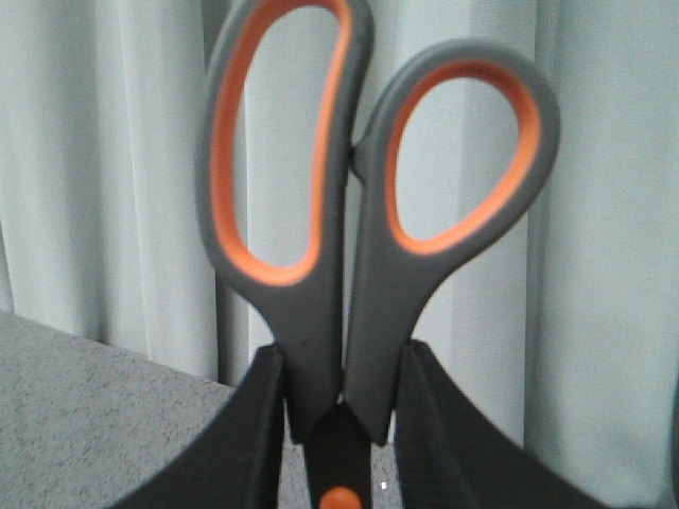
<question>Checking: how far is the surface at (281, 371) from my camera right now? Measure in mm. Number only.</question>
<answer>99</answer>
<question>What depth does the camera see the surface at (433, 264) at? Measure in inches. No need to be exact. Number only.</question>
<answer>5</answer>
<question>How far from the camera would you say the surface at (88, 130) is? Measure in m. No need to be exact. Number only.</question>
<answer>0.52</answer>
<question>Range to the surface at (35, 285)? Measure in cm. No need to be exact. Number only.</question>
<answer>56</answer>
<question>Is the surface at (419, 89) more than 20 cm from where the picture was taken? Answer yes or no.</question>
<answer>no</answer>
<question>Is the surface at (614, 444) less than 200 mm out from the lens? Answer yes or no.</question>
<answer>no</answer>
